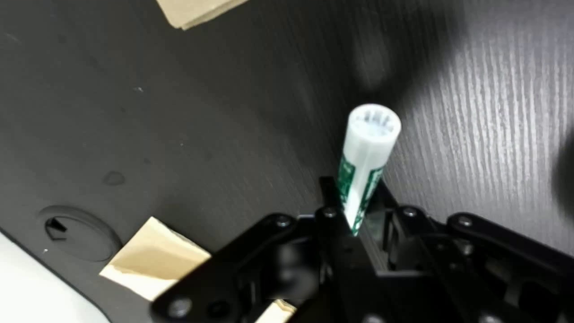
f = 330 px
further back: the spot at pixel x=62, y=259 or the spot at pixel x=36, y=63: the spot at pixel x=62, y=259
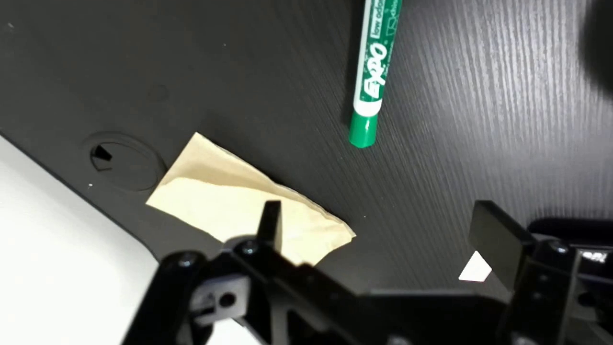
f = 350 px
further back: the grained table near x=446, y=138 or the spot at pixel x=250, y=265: the grained table near x=446, y=138
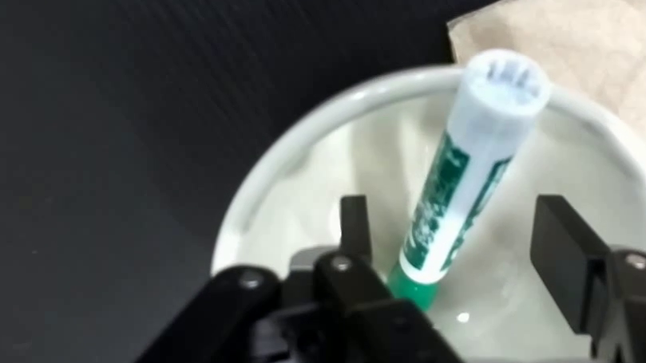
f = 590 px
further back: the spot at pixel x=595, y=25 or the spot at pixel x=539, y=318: the spot at pixel x=539, y=318
